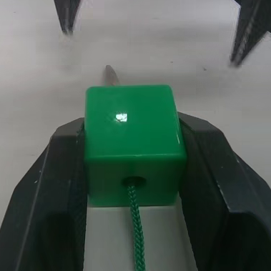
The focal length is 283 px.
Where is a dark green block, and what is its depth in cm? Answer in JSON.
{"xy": [134, 132], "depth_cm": 7.9}
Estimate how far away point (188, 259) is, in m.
0.081
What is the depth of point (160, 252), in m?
0.082
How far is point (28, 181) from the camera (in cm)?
6.6
